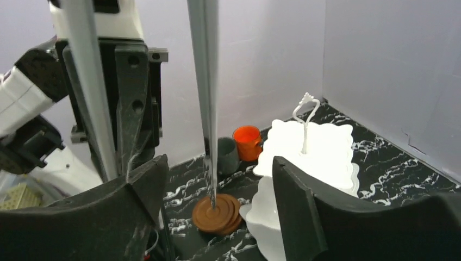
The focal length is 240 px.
finger-to-white three-tier stand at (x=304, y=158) gap: 283 mm
